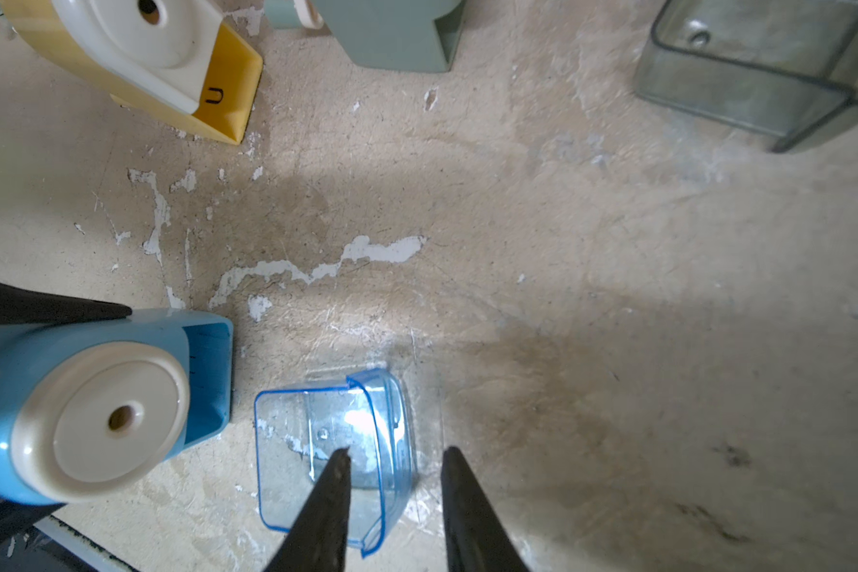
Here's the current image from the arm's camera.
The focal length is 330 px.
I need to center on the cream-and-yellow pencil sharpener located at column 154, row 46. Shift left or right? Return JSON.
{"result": "left"}
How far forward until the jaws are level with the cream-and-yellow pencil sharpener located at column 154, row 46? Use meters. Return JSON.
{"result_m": 0.09}
